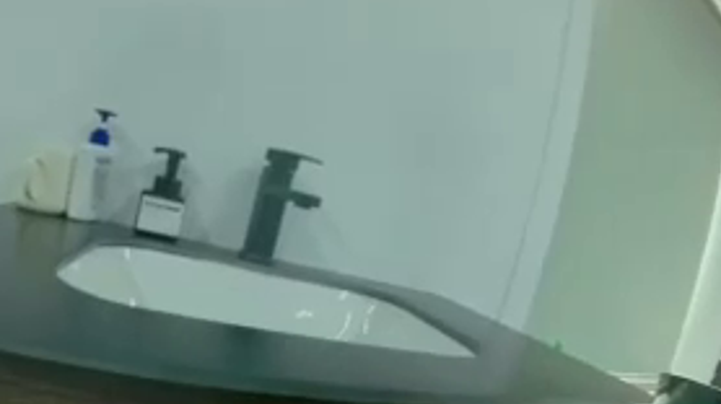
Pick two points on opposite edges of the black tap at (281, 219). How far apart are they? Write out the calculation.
Physical size ≈ 17.6 cm
Opposite edges: (271, 259), (299, 153)
Size in pixels = √((299 − 271)² + (259 − 153)²) = 110 px
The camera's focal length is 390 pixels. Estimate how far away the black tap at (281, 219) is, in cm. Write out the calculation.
Distance from the camera = focal length × physical size / size in pixels = 390 × 17.6 / 110 = 62.4 cm
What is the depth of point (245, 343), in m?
0.268
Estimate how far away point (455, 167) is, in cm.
78.8
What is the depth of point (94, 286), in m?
0.384
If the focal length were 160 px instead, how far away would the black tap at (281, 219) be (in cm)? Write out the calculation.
Distance from the camera = focal length × physical size / size in pixels = 160 × 17.6 / 110 = 25.6 cm
